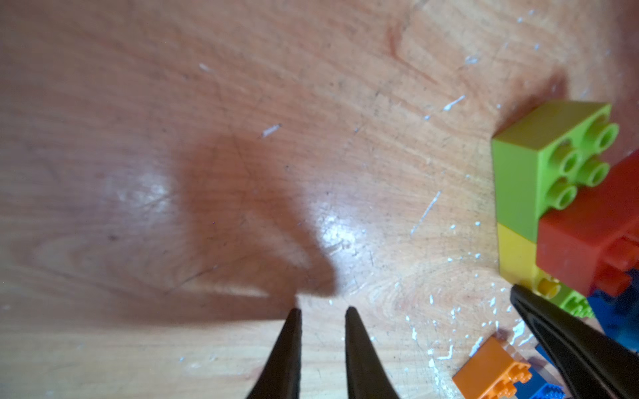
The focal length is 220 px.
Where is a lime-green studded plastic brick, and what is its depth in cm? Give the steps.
Location: (546, 151)
Edge pixels: (516, 123), (576, 187)
Apparent size = √((576 − 516)² + (187 − 123)²) = 88 px
True size ≈ 3.4 cm
Depth = focal length × true size / apparent size = 220 × 3.4 / 88 = 8.5 cm
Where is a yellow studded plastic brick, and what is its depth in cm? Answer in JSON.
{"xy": [520, 270], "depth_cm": 12.6}
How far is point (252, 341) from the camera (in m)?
0.099
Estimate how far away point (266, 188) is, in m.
0.073
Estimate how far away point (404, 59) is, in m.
0.071
